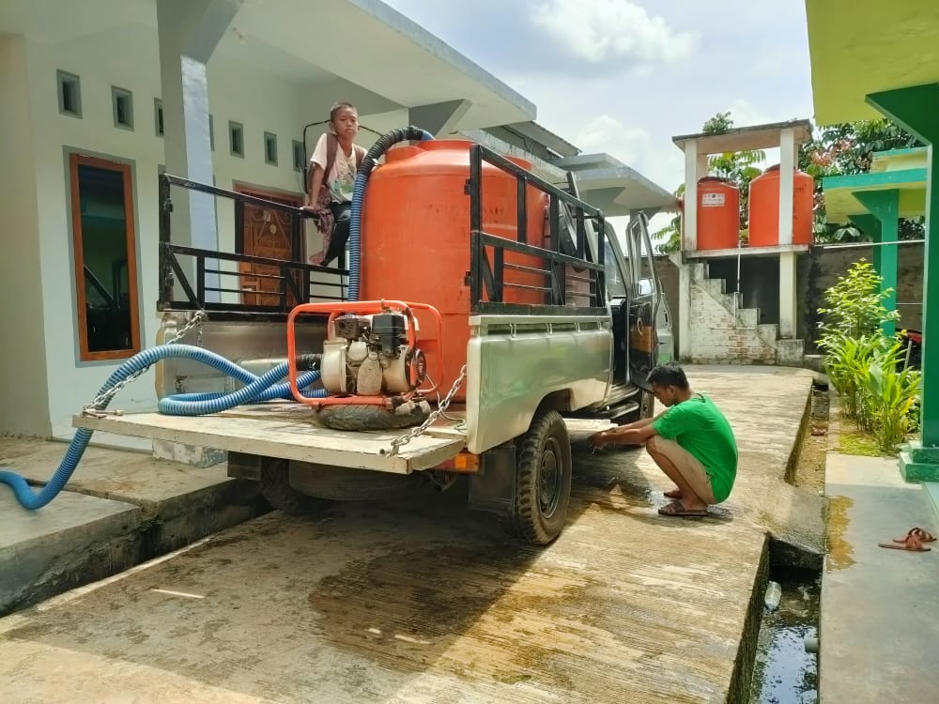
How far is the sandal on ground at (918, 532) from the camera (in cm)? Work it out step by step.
Opposite edges: (893, 540), (936, 541)
True size ≈ 23.5 cm
Size in the image = √((936 − 893)² + (541 − 540)²) = 43 px
Focal length ≈ 690 px
Depth = focal length × true size ÷ size in the image = 690 × 23.5 ÷ 43 = 377.1 cm
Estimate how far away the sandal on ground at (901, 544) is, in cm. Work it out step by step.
Opposite edges: (878, 544), (930, 547)
True size ≈ 27.6 cm
Size in the image = √((930 − 878)² + (547 − 544)²) = 52 px
Depth = focal length × true size ÷ size in the image = 690 × 27.6 ÷ 52 = 366.2 cm
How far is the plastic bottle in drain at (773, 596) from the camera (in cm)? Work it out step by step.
Opposite edges: (776, 581), (769, 611)
True size ≈ 16.2 cm
Size in the image = √((776 − 769)² + (611 − 581)²) = 31 px
Depth = focal length × true size ÷ size in the image = 690 × 16.2 ÷ 31 = 360.6 cm
